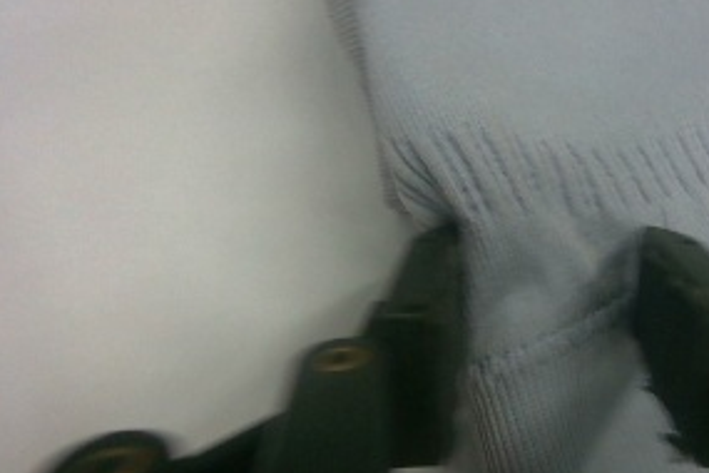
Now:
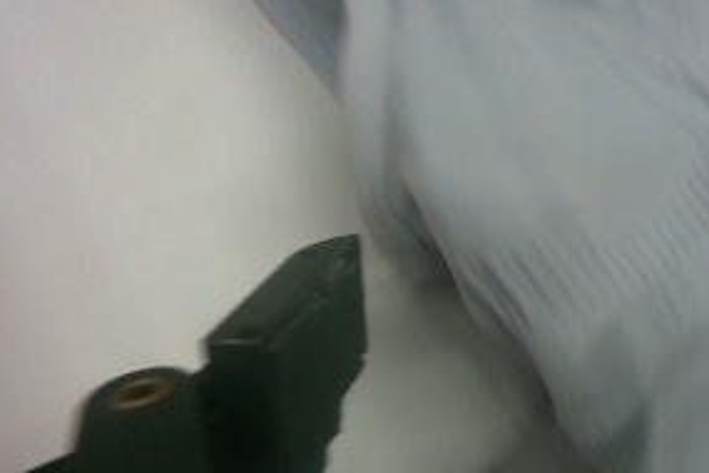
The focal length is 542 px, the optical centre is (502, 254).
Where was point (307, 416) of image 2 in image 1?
on the gripper
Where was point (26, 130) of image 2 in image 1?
[9, 224]
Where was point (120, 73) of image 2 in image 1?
[144, 135]
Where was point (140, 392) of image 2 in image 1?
on the gripper
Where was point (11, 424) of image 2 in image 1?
out of view
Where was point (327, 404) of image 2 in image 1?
on the gripper
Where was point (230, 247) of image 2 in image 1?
hidden
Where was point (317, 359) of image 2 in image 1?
on the gripper
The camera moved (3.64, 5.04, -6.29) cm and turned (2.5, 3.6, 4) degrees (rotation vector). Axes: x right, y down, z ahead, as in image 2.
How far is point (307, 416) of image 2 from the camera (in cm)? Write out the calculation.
Match in image 1: it moves with the camera, so can't triangulate
Estimated depth ~ 7.1 cm
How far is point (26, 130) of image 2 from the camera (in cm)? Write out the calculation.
Match in image 1: (9, 224)
Lens distortion: small
With the camera's turn undone = (9, 224) rotated by (-2.5, -3.6, -4) degrees = (-57, 284)
Shift in y = 284 - 130 = 154 px
Pixels from centre = 284 - 254 = 30 px
Depth = (focal length * move down - pixels from centre * move ahead) / shift = (542 * 5.04 - 30 * (-6.29)) / 154 = (2731.68 - (-188.7)) / 154 = 2920.38 / 154 = 19.0 cm
